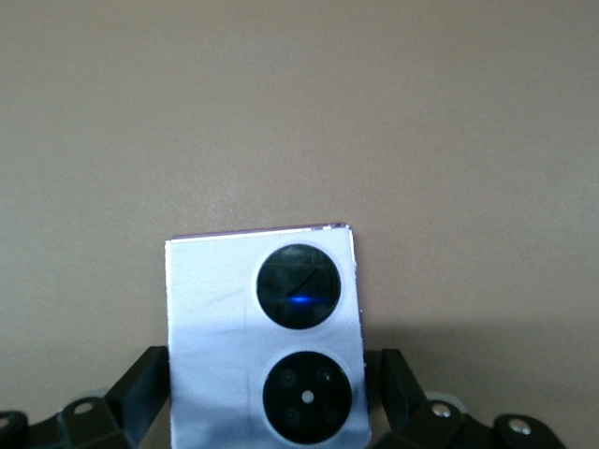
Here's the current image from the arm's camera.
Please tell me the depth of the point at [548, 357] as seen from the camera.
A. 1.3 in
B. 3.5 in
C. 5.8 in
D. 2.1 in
C
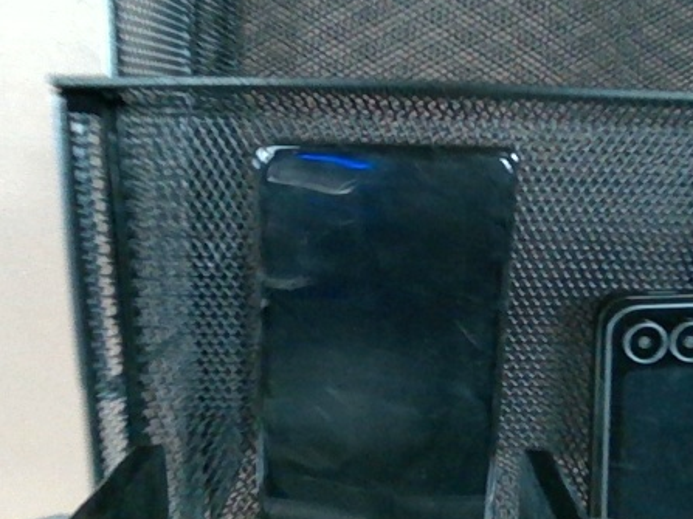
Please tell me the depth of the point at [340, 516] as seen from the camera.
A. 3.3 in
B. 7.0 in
B
